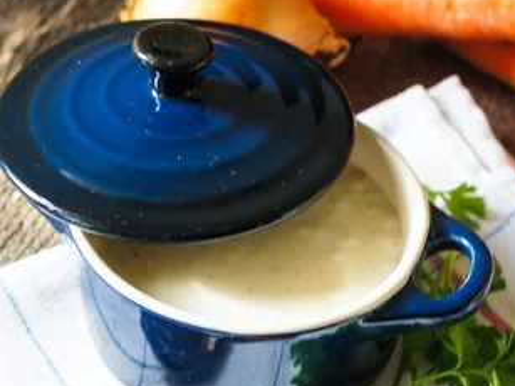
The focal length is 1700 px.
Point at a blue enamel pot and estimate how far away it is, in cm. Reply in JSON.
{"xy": [284, 356], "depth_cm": 44.7}
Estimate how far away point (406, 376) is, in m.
0.500
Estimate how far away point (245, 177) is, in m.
0.440
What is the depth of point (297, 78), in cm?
47.1
